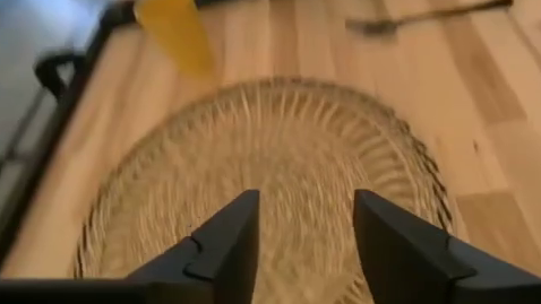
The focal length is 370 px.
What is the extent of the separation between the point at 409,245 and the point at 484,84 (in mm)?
385

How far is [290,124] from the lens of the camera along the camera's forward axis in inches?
16.64

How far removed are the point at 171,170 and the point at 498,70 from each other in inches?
15.09

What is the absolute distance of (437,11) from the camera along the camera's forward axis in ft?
1.565

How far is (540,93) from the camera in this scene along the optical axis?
36.0 centimetres

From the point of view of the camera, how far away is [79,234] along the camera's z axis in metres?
0.413

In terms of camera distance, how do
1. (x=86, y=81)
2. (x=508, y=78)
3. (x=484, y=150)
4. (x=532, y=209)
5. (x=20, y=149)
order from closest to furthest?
1. (x=532, y=209)
2. (x=484, y=150)
3. (x=508, y=78)
4. (x=86, y=81)
5. (x=20, y=149)

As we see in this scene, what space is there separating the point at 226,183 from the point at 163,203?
7.4cm

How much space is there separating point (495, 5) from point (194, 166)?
42.7cm

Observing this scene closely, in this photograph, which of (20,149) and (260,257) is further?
(20,149)

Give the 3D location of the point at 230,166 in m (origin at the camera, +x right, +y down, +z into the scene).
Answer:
(-0.045, 0.016, 0.410)

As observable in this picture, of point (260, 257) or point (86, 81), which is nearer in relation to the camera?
point (260, 257)

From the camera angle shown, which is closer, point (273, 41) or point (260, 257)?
point (260, 257)

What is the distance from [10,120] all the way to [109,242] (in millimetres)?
2315

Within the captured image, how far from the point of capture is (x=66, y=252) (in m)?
0.402

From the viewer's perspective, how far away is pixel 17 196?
464 millimetres

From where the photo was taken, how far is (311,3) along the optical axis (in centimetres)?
57.0

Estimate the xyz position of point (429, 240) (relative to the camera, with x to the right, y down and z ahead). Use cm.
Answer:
(3.2, 1.8, 7.3)

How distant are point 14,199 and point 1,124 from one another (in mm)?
2197

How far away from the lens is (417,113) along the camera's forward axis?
38.7 cm

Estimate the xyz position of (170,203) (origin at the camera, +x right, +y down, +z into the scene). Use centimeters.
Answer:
(-10.9, 5.6, 40.1)

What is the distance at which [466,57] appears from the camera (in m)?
0.416

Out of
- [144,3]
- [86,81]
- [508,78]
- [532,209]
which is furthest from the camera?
[86,81]
